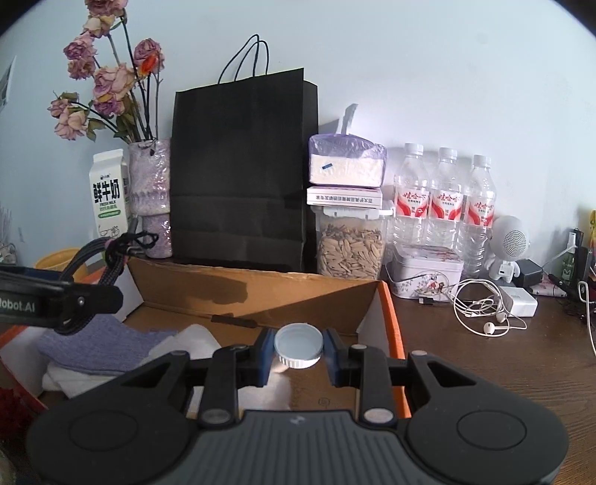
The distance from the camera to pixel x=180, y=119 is 40.6 cm.
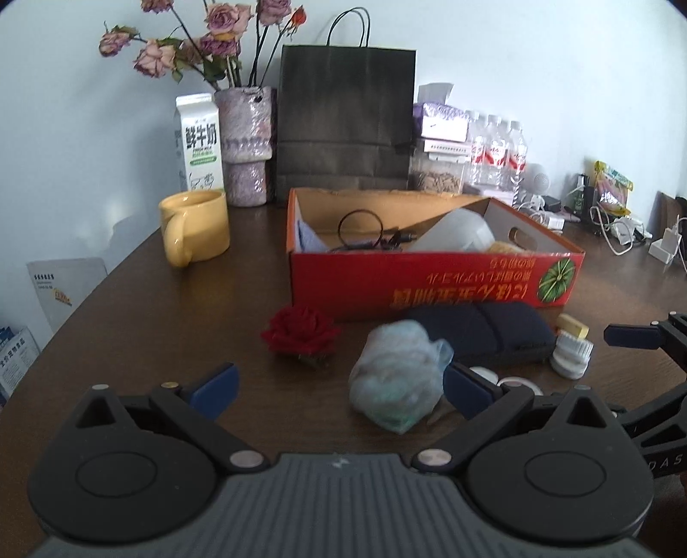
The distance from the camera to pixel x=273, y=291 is 33.5 cm.
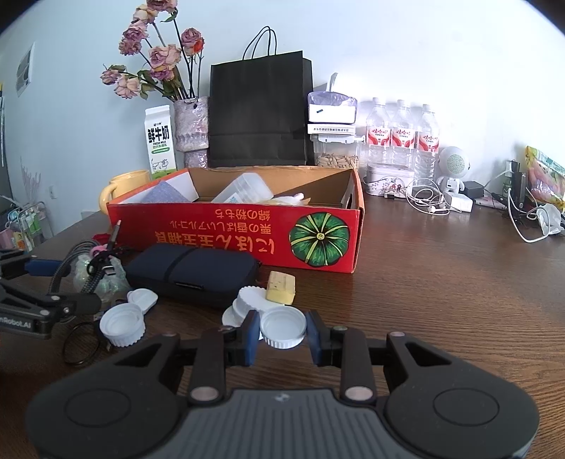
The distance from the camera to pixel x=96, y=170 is 93.0 cm.
